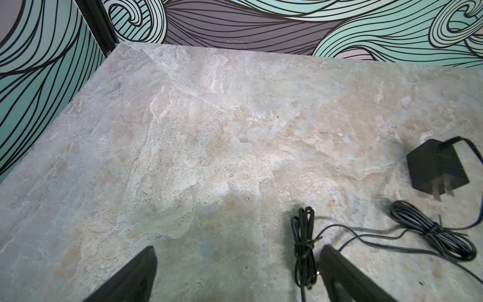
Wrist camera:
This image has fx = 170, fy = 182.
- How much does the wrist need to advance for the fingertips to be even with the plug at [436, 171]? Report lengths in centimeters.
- Estimated 8.9 cm.
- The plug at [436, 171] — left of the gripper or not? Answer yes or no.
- no
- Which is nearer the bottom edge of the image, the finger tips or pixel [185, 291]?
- Pixel [185, 291] is nearer the bottom of the image than the finger tips.
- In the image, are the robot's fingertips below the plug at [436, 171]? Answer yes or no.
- Yes.
